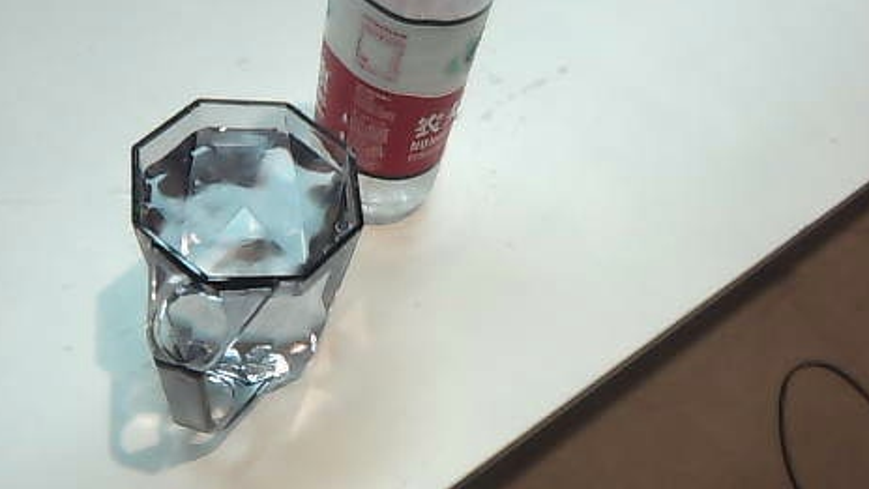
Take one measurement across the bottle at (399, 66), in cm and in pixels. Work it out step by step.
Physical size ≈ 6.2 cm
Endpoints: (322, 56), (467, 75)
Apparent size = sqrt((467 - 322)^2 + (75 - 56)^2) = 146 px
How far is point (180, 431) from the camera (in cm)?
35.9
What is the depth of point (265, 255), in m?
0.295
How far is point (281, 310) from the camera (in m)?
0.304
